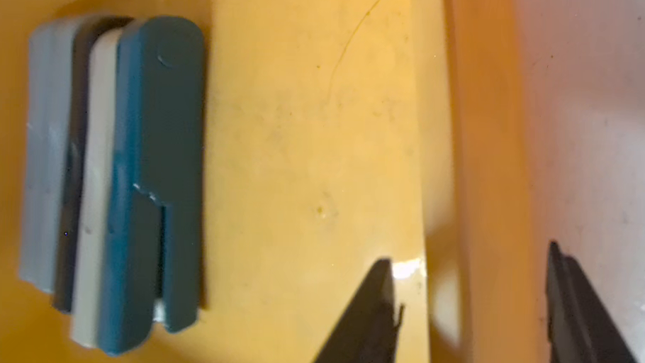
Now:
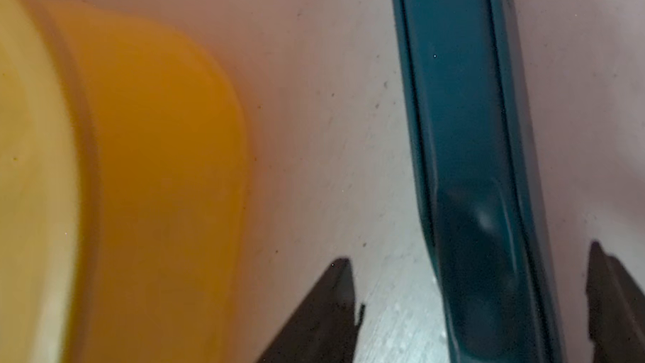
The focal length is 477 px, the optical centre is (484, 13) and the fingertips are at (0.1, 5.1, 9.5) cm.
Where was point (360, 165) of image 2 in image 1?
out of view
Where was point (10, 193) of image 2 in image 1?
[320, 95]
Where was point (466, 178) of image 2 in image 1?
out of view
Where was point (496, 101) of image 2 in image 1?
out of view
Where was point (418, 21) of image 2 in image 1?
out of view
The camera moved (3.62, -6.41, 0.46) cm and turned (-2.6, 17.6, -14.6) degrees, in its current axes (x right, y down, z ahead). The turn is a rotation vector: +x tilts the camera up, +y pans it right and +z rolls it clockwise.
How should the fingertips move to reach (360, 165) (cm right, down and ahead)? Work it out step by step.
In image 1: out of view, so can't triangulate
Estimated depth ~ 14.6 cm
Right of the camera ~ -3.8 cm
Down from the camera ~ 4.3 cm
From the fingertips = (right, down, depth) - fingertips = (-3.8, 4.3, 14.6) - (0.1, 5.1, 9.5) = (-3.9, -0.8, 5.1) cm
Is that point where the fingertips would close? no
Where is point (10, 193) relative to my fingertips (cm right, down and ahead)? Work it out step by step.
In image 1: (320, 95)
Lens distortion: small
Without the rotation = (320, 95) rotated by (2.6, -17.6, 14.6) degrees = (116, 13)
Shift in y = 13 - 193 = -180 px
Pixels from centre = 13 - 13 = 0 px
Depth = (focal length * move down - pixels from centre * move ahead) / shift = (477 * (-6.41) - 0 * 0.46) / (-180) = (-3057.57 - 0) / (-180) = -3057.57 / (-180) = 17.0 cm
Right of the camera ~ -17.0 cm
Down from the camera ~ 6.0 cm
From the fingertips = (right, down, depth) - fingertips = (-17.0, 6.0, 17.0) - (0.1, 5.1, 9.5) = (-17.1, 0.9, 7.5) cm
Is that point where the fingertips would close? no
